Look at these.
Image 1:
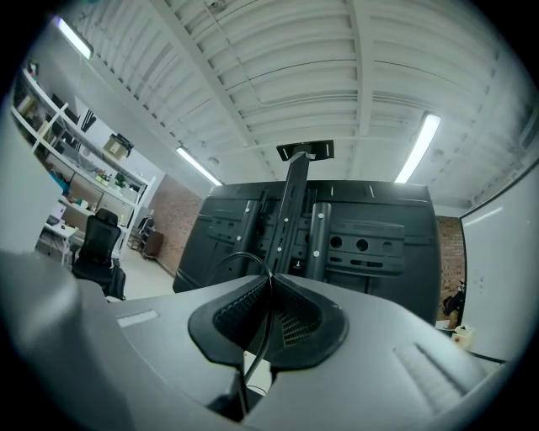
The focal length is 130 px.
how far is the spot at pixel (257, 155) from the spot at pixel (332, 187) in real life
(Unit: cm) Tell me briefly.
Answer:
roughly 172.7 cm
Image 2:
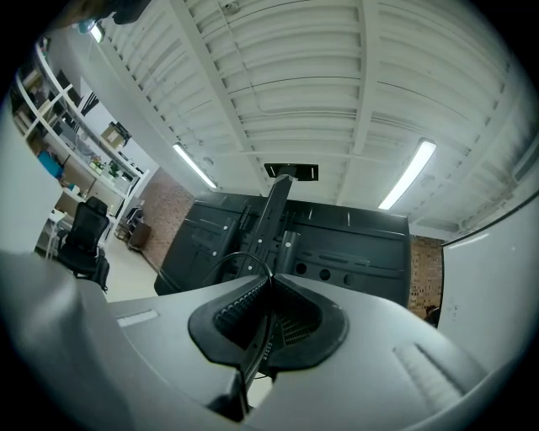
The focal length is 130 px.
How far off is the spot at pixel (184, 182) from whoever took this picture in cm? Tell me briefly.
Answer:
295.1 cm, roughly.
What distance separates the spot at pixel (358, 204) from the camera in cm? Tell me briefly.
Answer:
Roughly 207.5 cm.
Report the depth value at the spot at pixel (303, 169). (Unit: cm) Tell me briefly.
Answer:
It's roughly 53.4 cm from the lens.
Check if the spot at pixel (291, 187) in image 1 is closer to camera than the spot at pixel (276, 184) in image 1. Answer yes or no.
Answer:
Yes.
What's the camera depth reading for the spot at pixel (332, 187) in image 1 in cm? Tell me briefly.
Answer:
It's about 48.0 cm away.
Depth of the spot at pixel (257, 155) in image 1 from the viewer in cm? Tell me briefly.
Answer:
Roughly 192.3 cm.
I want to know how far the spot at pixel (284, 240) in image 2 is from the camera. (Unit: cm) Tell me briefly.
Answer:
About 33.5 cm.
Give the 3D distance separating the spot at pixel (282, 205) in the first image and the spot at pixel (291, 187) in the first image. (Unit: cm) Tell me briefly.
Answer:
Best guess: 7.4 cm.
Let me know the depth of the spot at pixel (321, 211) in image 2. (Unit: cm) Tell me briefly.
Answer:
It's about 50.6 cm away.
